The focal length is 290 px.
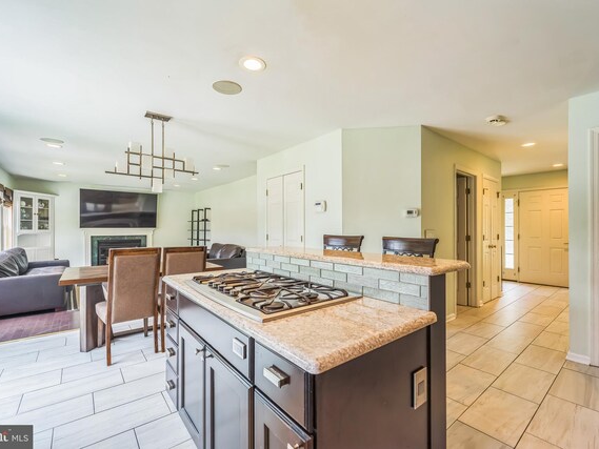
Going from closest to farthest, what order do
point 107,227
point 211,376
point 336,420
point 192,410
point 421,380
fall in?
1. point 336,420
2. point 421,380
3. point 211,376
4. point 192,410
5. point 107,227

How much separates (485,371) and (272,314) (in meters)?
2.39

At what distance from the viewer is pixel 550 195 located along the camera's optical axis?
6.00 m

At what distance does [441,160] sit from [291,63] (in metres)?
2.47

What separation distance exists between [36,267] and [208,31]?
20.1ft

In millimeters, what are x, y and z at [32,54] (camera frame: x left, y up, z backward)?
(1786, 1139, -1939)

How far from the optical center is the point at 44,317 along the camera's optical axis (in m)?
3.88

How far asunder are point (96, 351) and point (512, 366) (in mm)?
3889

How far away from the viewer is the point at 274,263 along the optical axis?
6.77 ft

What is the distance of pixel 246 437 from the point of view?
1070 millimetres

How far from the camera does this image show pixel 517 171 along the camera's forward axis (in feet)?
19.9

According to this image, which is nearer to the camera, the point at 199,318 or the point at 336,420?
the point at 336,420

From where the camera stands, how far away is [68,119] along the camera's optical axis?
312cm

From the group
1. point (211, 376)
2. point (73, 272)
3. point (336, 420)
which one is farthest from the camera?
point (73, 272)

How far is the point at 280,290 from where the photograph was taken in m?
1.50

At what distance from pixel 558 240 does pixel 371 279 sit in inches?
259

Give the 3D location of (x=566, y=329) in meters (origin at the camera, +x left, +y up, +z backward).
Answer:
(-3.14, -1.24, -3.46)

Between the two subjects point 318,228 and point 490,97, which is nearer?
point 490,97

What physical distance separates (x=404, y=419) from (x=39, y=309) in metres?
4.96

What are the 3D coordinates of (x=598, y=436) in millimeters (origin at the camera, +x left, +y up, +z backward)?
(-1764, -1255, -1744)

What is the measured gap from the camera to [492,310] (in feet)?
14.0

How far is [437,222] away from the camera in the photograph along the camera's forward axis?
3.61 meters

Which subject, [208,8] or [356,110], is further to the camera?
[356,110]
